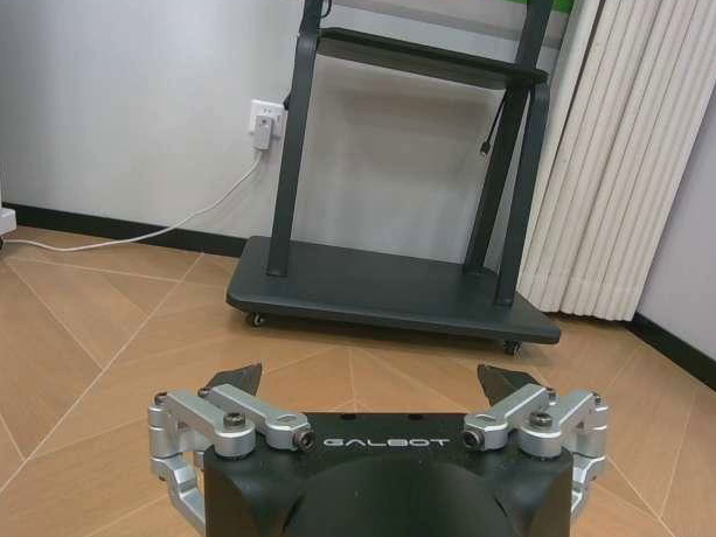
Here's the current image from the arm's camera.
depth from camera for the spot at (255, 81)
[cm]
117.1 centimetres
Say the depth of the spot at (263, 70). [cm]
116.4 centimetres
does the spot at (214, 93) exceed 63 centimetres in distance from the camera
Yep
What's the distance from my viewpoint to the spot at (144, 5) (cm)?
109.7 centimetres
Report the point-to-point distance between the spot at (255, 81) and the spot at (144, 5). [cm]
31.2 centimetres
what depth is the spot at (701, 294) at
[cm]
111.4 centimetres
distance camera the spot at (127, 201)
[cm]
124.3 centimetres
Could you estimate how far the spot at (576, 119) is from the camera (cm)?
111.3 centimetres
